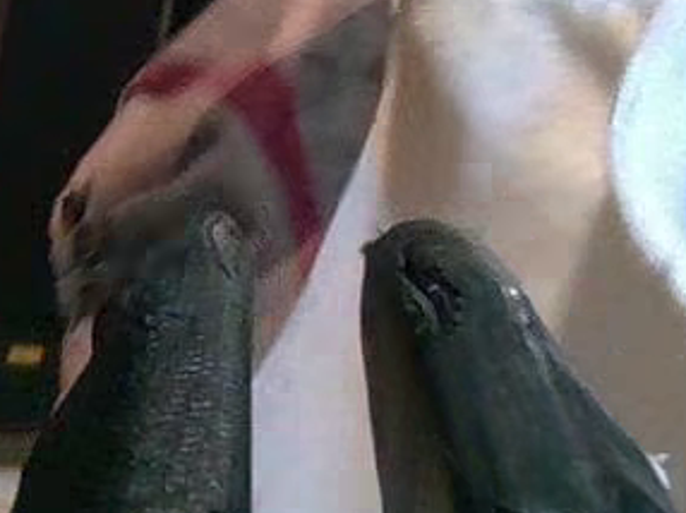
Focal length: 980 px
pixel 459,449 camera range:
67 mm.
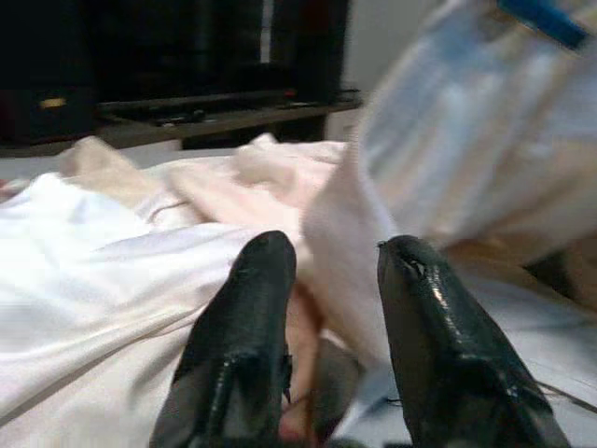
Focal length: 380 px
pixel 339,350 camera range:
205 mm.
